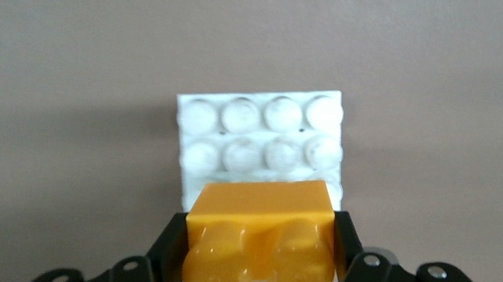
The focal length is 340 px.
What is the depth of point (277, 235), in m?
0.133
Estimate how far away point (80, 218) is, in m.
0.271
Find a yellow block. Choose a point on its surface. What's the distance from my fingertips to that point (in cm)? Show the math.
Where the fingertips would meet: at (262, 226), depth ≈ 16.4 cm
Yellow block: at (260, 230), depth ≈ 13.8 cm
Forward = object depth − fingertip depth = 13.8 − 16.4 = -2.6 cm
Right of the fingertips ≈ 0.1 cm
Down from the fingertips ≈ -0.8 cm
Distance = √(forward² + right² + down²) = √((-2.6)² + 0.1² + (-0.8)²) = 2.7 cm
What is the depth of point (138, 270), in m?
0.109
